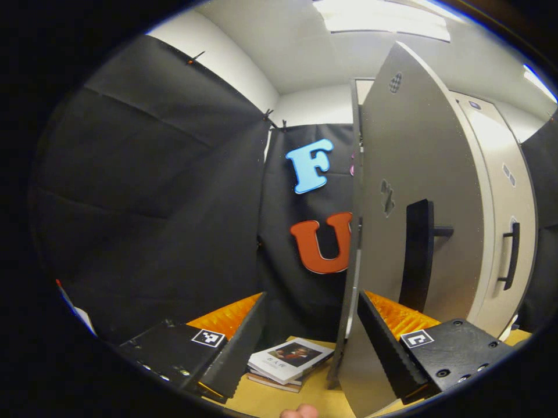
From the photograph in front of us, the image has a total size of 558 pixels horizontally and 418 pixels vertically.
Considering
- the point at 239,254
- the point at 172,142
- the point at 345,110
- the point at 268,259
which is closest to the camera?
the point at 172,142

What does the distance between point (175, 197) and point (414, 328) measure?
687mm

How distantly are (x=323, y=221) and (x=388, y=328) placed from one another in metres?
0.798

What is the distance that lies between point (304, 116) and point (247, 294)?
4.802 ft

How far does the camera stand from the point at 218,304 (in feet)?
2.188

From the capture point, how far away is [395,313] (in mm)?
84

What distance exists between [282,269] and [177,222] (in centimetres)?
55.5

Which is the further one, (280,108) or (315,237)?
(280,108)

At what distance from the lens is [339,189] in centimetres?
85.5

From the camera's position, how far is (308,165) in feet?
3.071

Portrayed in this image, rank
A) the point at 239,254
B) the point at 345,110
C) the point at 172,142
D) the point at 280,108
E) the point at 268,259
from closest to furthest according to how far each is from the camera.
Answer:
the point at 172,142, the point at 239,254, the point at 268,259, the point at 345,110, the point at 280,108

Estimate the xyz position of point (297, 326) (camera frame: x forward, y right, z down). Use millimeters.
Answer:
(795, 65, 702)

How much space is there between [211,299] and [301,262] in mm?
465

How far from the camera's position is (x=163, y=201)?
0.540 meters

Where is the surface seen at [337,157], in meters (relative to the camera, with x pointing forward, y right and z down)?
(0.894, 0.297, -0.307)

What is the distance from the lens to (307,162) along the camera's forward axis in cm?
94.4

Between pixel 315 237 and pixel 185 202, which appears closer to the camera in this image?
pixel 185 202

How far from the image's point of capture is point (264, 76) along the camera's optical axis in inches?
51.49

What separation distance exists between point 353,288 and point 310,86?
1.903 metres

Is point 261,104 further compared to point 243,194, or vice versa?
point 261,104

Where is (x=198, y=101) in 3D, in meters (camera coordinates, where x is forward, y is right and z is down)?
(0.582, -0.353, -0.484)

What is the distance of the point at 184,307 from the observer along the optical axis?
54.1 cm

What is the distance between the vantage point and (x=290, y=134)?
103.3cm
